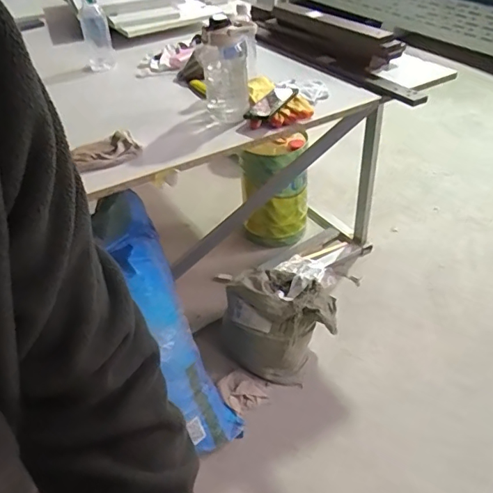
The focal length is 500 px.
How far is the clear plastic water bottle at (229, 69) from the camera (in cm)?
119.9
